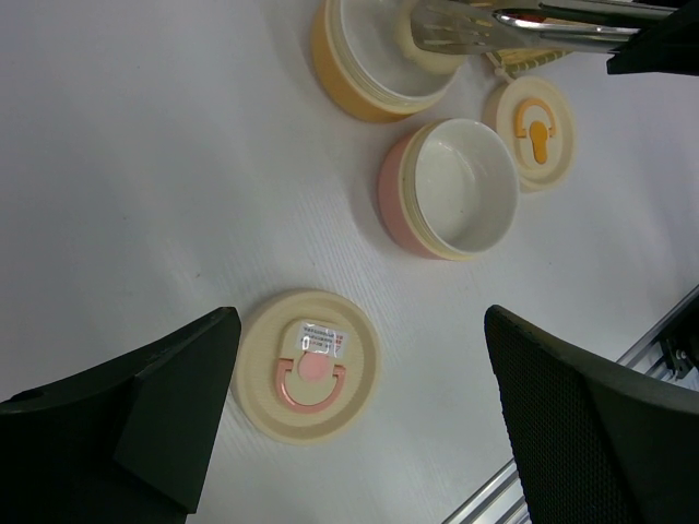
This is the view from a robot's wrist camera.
By how much, and which way, is the round cream plastic lid @ (x=299, y=395) off to the side of the gripper?
=> left 42 mm
Would a 30 mm advance of the TCP along its approach vector fall short of the round cream plastic lid @ (x=299, y=395)?
=> yes
